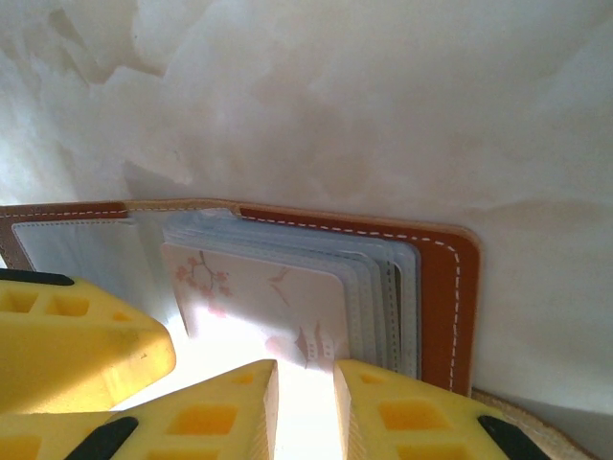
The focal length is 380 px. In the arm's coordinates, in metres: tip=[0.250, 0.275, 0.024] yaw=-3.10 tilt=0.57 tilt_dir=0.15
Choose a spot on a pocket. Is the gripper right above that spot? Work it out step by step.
Pocket: at (259, 297)
Going straight down, the gripper lands at: (311, 373)
Error right in the image ≈ -0.014 m
Error up in the image ≈ 0.019 m
Image right, in the arm's axes = (cos(yaw), sin(yaw)) = (cos(-3.10), sin(-3.10)) = (-0.999, -0.042)
Image up, in the arm's axes = (-sin(yaw), cos(yaw)) = (0.042, -0.999)
Move = error right * image right + error up * image up = -0.014 * (-0.999, -0.042) + 0.019 * (0.042, -0.999) = (0.015, -0.018) m
Goal = tip + move = (0.250, 0.275) + (0.015, -0.018) = (0.265, 0.257) m
Distance to move = sqrt(0.015^2 + (-0.018)^2) = 0.023 m
Lined up (within 0.02 m)? 0.023 >= 0.02, so no
